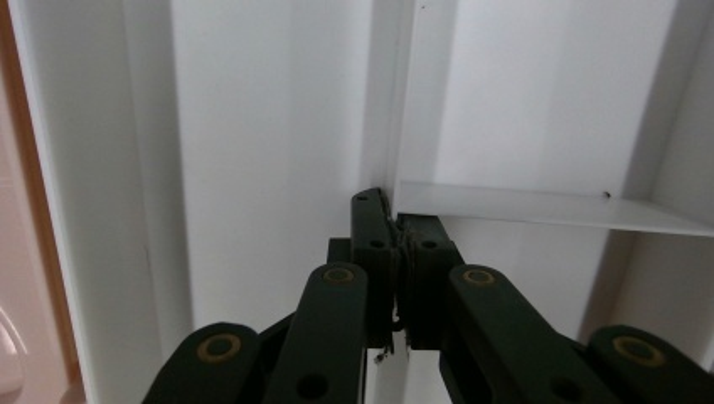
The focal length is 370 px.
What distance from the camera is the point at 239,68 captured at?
116 millimetres

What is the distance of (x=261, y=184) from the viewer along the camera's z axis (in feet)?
0.465

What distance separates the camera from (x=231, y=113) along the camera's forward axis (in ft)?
0.407

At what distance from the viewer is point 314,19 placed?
0.125 metres

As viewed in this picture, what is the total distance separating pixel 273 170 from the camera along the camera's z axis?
0.142 m

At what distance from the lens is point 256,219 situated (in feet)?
0.466

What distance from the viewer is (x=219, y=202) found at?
0.137 metres
